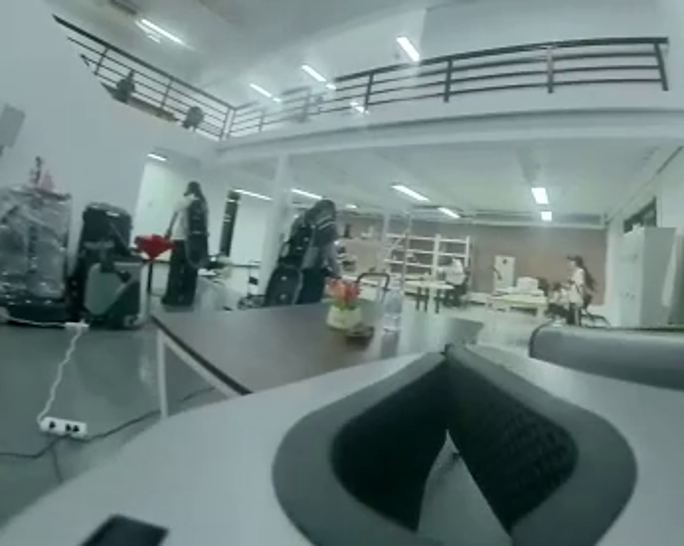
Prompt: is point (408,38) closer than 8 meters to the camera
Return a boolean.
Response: True

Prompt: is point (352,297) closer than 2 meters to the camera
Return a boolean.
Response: True

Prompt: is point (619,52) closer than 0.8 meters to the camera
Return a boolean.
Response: False

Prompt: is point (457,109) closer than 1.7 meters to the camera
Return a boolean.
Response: False

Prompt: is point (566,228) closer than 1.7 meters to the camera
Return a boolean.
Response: False

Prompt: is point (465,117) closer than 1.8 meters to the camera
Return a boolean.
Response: False

